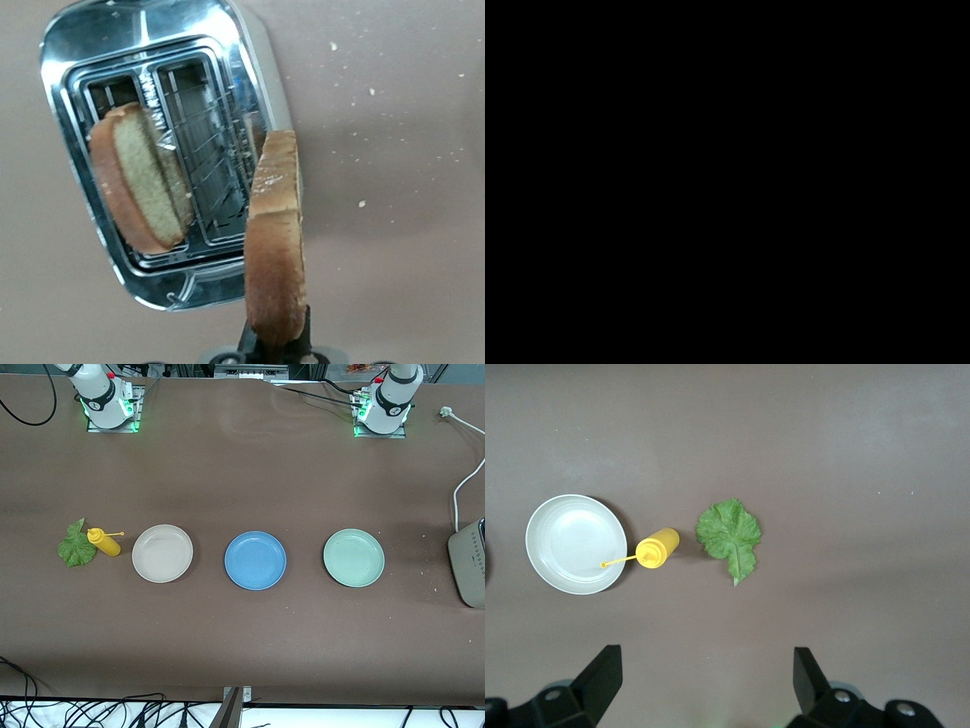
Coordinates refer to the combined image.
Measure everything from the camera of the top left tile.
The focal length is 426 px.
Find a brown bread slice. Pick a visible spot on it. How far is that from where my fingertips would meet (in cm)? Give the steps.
Where the fingertips would meet: at (279, 328), depth ≈ 16.4 cm
Brown bread slice: at (276, 240), depth ≈ 12.9 cm
Forward = object depth - fingertip depth = 12.9 - 16.4 = -3.5 cm
Right of the fingertips ≈ 0.1 cm
Down from the fingertips ≈ -4.0 cm
Total distance = sqrt(forward^2 + right^2 + down^2) = sqrt((-3.5)^2 + 0.1^2 + (-4.0)^2) = 5.3 cm
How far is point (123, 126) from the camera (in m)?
0.29
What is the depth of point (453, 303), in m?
0.54
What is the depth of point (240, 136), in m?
0.31
